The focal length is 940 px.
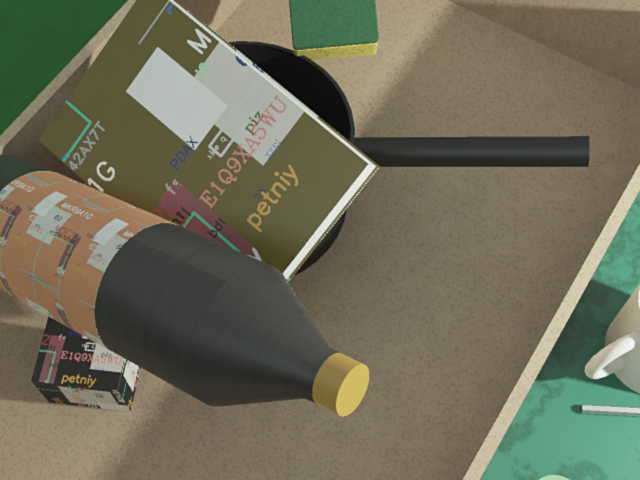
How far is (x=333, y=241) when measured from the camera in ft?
2.48

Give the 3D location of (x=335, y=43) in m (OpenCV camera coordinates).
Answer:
(0.012, -0.147, 0.704)

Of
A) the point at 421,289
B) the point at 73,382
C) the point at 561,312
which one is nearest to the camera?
the point at 561,312

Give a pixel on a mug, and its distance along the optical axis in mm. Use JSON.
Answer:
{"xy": [630, 342], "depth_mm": 641}

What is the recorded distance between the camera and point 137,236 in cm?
55.5

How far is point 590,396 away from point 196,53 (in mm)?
381

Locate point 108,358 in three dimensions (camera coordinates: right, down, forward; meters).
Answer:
(-0.148, 0.083, 0.658)

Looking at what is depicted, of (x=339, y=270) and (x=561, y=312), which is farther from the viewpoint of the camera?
(x=339, y=270)

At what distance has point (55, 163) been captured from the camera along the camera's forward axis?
729 millimetres

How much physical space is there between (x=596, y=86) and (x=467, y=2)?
0.14 metres

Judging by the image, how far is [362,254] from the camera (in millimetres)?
752

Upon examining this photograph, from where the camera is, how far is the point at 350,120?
697 mm

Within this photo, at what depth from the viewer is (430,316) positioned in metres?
0.73

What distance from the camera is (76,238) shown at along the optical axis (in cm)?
56.6

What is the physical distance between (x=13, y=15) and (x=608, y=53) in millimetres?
745

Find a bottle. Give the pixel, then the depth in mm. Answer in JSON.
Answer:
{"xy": [164, 296], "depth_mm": 522}

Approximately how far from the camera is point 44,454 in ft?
2.22

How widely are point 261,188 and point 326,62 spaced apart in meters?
0.27

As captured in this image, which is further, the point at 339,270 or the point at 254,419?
the point at 339,270
